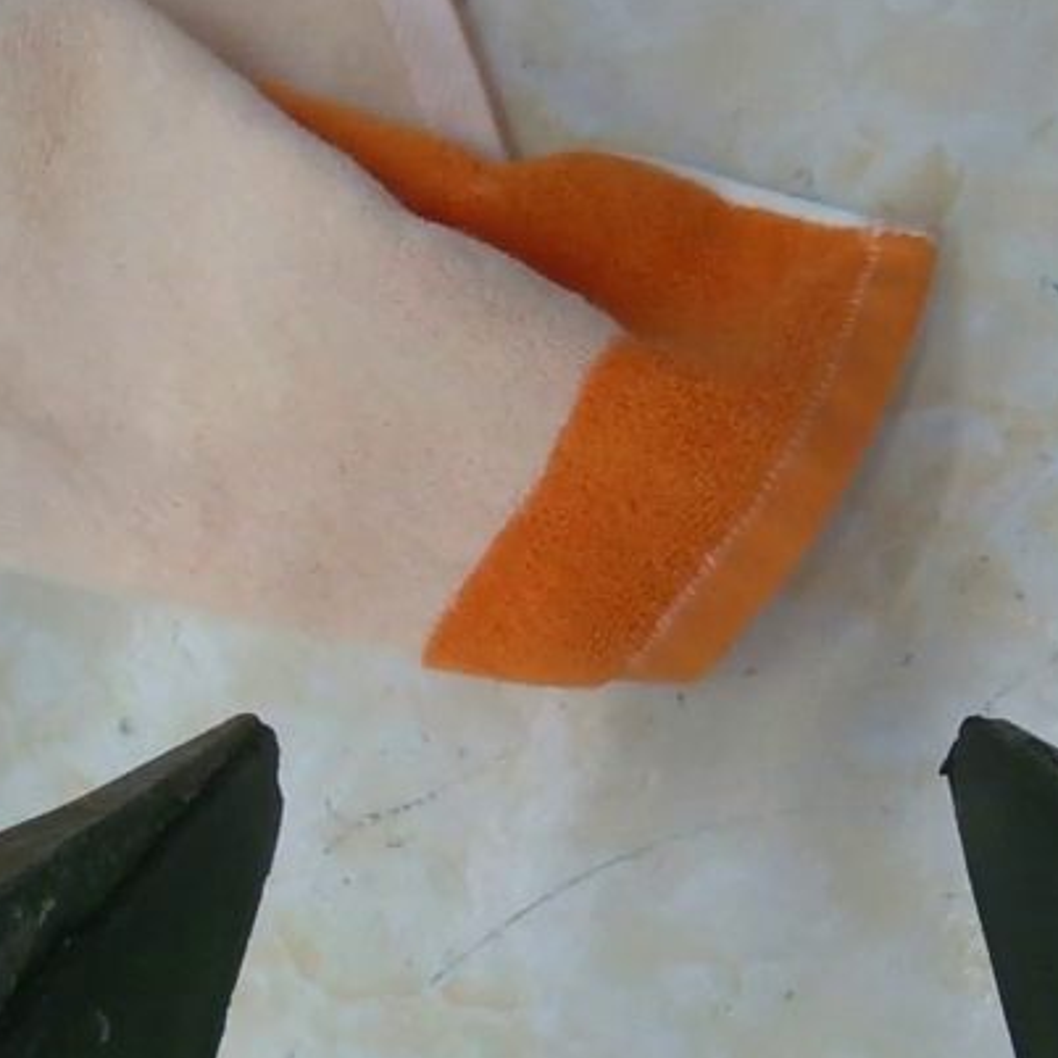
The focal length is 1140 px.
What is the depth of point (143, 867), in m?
0.106
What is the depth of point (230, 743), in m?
0.131
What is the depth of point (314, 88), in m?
0.259
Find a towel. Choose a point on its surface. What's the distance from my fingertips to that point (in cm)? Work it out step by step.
Where the fingertips would meet: pixel (623, 738), depth ≈ 14.9 cm
Towel: pixel (122, 317), depth ≈ 25.2 cm
Ahead = object depth − fingertip depth = 25.2 − 14.9 = 10.3 cm
Right of the fingertips ≈ -11.4 cm
Down from the fingertips ≈ -7.9 cm
Distance = √(ahead² + right² + down²) = √(10.3² + (-11.4)² + (-7.9)²) = 17.3 cm
